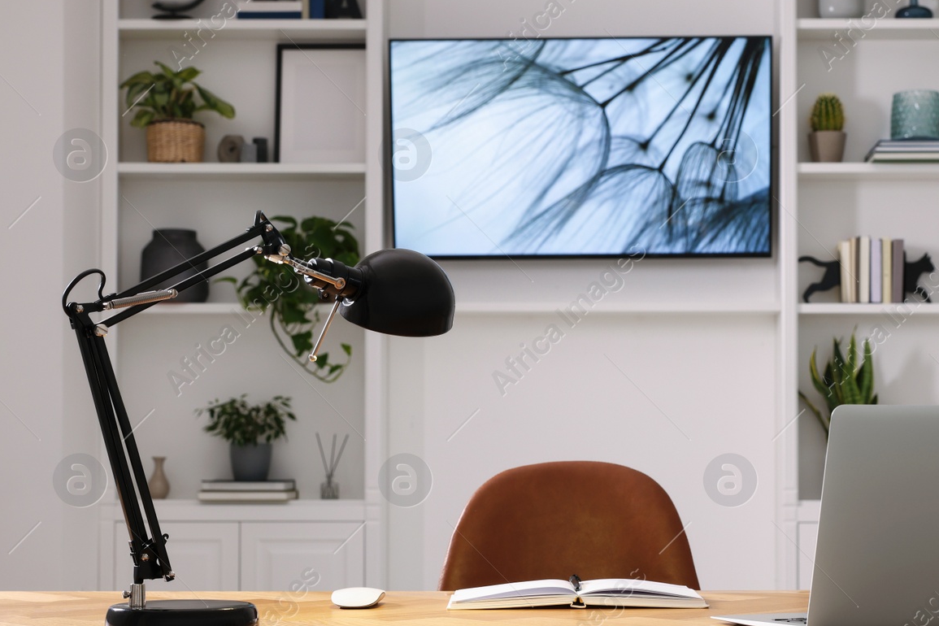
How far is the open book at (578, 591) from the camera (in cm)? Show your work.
Endpoints: (450, 594), (700, 593)
Actual size ≈ 35.6 cm
Size in the image = √((700 - 450)² + (594 - 593)²) = 250 px
Focal length ≈ 1030 px
Depth = focal length · actual size / size in the image = 1030 · 35.6 / 250 = 146.7 cm
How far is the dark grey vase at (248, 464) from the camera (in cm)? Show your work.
Endpoints: (229, 456), (271, 456)
Actual size ≈ 13.1 cm
Size in the image = 271 - 229 = 42 px
Depth = focal length · actual size / size in the image = 1030 · 13.1 / 42 = 321.3 cm
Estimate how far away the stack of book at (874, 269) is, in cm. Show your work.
Endpoints: (868, 236), (868, 303)
Actual size ≈ 20.9 cm
Size in the image = 303 - 236 = 67 px
Depth = focal length · actual size / size in the image = 1030 · 20.9 / 67 = 321.3 cm
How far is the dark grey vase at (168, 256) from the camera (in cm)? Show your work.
Endpoints: (176, 228), (176, 302)
Actual size ≈ 23.5 cm
Size in the image = 302 - 228 = 74 px
Depth = focal length · actual size / size in the image = 1030 · 23.5 / 74 = 327.1 cm
